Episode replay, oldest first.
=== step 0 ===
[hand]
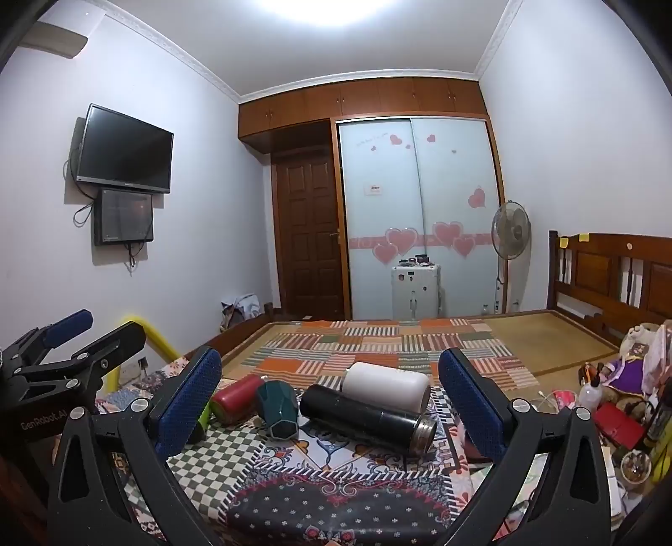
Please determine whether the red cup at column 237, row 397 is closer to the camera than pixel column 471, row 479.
No
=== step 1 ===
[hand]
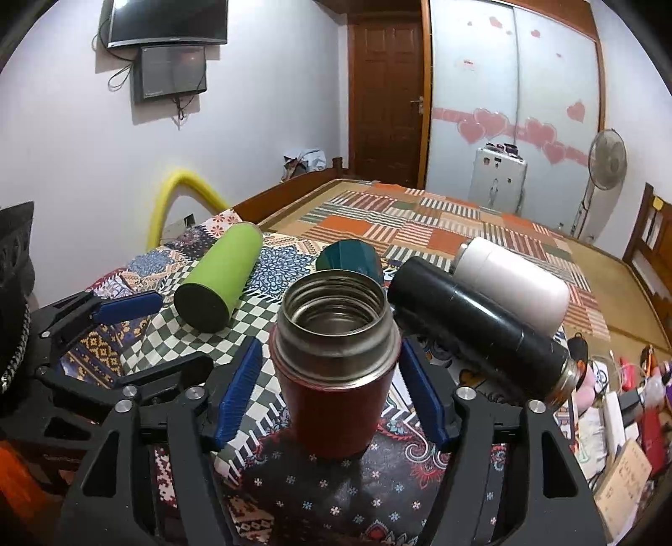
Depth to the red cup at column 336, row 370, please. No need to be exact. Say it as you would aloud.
Nine centimetres
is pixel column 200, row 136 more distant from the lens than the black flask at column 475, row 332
Yes
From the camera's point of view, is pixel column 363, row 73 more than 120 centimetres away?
Yes
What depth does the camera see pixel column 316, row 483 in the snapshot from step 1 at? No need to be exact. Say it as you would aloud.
Fourteen centimetres
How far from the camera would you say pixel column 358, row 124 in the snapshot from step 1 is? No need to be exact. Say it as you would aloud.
Two hundred forty-nine centimetres
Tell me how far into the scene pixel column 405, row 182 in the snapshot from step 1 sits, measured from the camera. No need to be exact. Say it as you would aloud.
Two hundred sixty-one centimetres
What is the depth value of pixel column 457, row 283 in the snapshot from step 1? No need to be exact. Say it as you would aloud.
Twenty-two centimetres
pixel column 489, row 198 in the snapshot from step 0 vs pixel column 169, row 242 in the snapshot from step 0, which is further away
Pixel column 489, row 198 in the snapshot from step 0
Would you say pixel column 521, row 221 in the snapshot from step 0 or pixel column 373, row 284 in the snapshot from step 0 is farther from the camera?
Pixel column 373, row 284 in the snapshot from step 0
